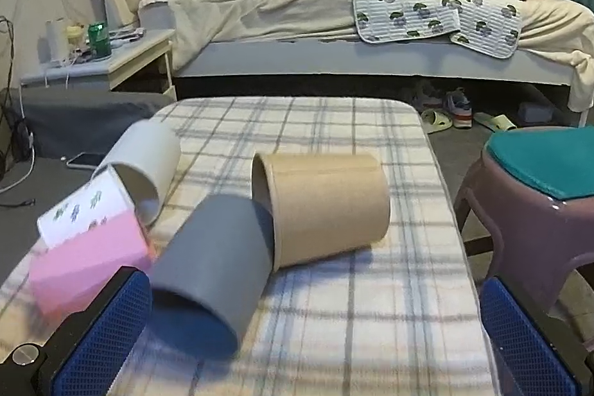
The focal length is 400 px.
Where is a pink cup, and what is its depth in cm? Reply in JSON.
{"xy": [87, 269], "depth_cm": 22.1}
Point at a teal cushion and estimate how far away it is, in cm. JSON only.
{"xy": [573, 162], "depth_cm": 50.0}
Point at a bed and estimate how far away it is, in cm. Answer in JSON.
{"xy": [346, 31], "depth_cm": 144.0}
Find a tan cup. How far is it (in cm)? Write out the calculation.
Position in the image: (328, 208)
Edge pixels: (312, 153), (337, 254)
Size in pixels = √((337 − 312)² + (254 − 153)²) = 104 px
Physical size ≈ 7.5 cm
Distance from the camera = focal length × physical size ÷ size in pixels = 400 × 7.5 ÷ 104 = 28.8 cm
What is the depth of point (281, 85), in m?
1.70
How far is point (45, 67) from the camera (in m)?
1.06
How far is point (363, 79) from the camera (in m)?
1.77
